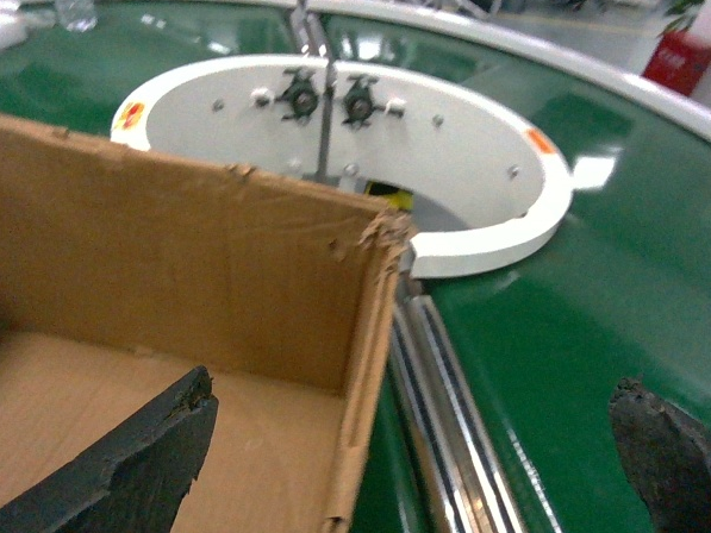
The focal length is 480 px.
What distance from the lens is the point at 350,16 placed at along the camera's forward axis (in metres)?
1.24

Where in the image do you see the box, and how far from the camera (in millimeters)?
(158,255), 314 millimeters

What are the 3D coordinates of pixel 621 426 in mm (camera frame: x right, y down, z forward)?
(54, 33, 94)

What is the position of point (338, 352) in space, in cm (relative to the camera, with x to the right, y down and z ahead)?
(-1.2, 6.5, 35.4)

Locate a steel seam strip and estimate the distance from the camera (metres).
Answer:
[455, 433], 0.392 metres

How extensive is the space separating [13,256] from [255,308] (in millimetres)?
175

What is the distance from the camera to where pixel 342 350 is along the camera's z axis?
35.1 cm

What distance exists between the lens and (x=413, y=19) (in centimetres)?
125.3

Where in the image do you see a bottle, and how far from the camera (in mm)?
(75, 2), 942 mm

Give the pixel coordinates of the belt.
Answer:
[598,255]

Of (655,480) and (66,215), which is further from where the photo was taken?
(66,215)

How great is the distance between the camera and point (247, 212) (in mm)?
282

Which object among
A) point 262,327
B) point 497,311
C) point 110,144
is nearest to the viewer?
point 110,144

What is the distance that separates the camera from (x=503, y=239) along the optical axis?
1.843 feet

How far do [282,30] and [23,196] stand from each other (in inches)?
36.97

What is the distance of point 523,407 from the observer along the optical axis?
1.406 ft

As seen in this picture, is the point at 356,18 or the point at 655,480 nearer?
the point at 655,480

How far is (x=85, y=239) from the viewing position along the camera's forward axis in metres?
0.32

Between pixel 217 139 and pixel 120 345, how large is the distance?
1.721ft

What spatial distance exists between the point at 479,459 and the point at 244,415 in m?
0.19

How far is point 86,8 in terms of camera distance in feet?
3.12
